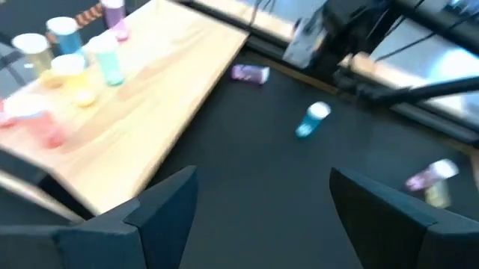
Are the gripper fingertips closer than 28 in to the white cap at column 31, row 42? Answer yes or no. Yes
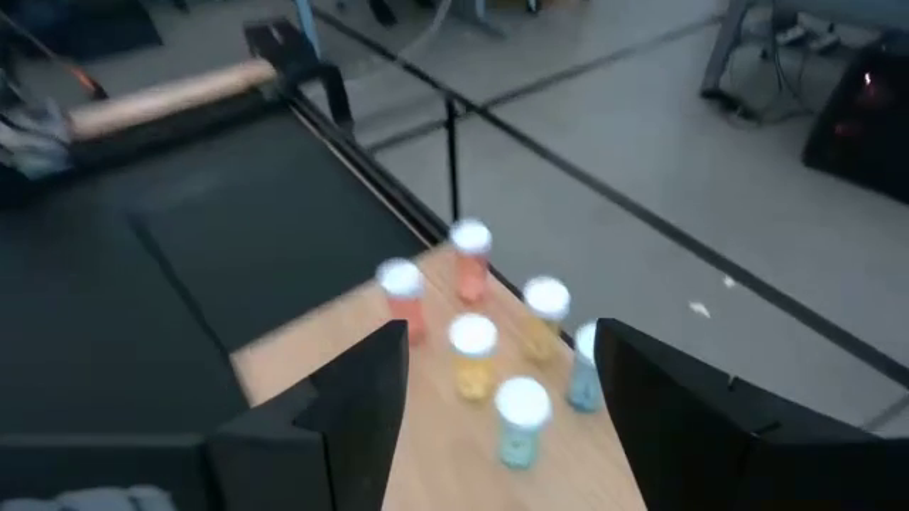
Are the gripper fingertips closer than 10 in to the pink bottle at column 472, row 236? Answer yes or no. Yes
